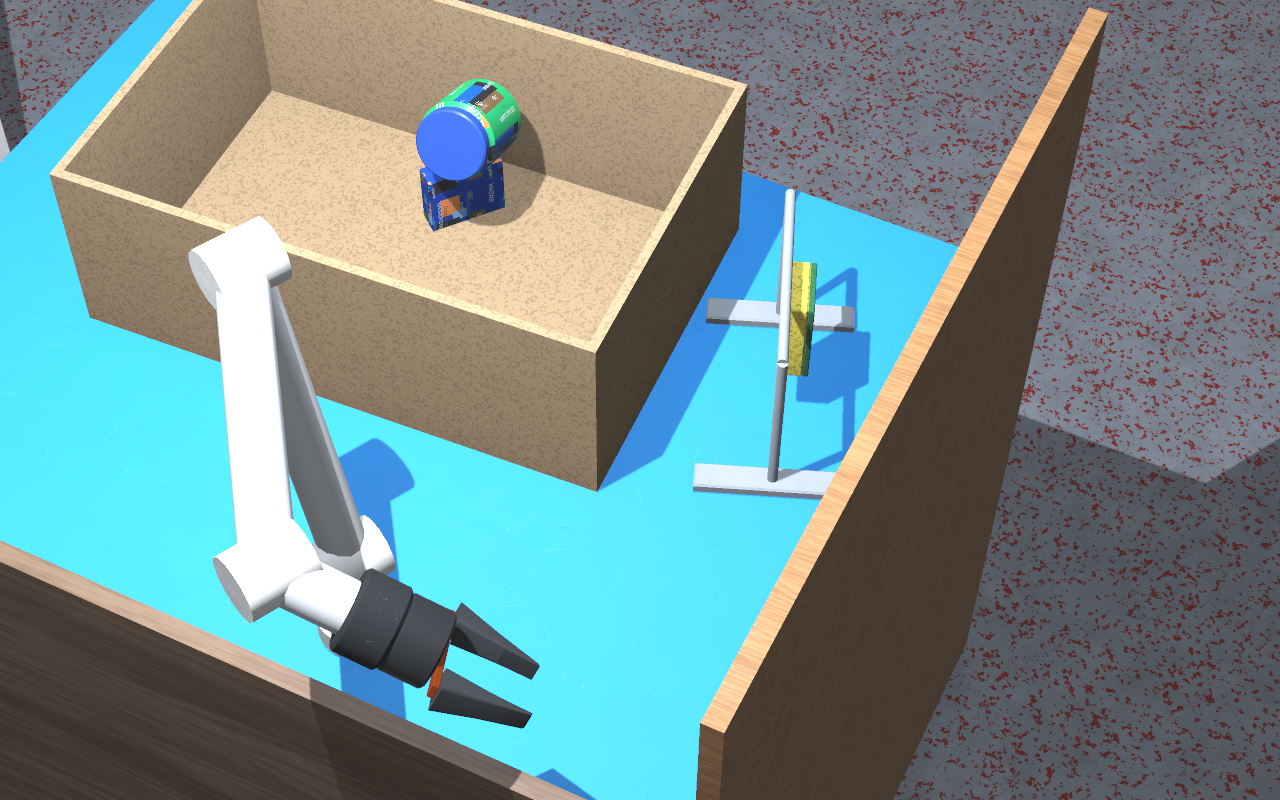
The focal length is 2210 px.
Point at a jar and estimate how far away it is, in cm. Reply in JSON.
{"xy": [468, 130], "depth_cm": 233.2}
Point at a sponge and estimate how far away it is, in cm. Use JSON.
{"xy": [801, 317], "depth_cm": 219.9}
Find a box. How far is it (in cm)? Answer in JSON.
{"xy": [461, 196], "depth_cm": 245.8}
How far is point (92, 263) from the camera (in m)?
2.32
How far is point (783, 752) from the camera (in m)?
1.94
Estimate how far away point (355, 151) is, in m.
2.56
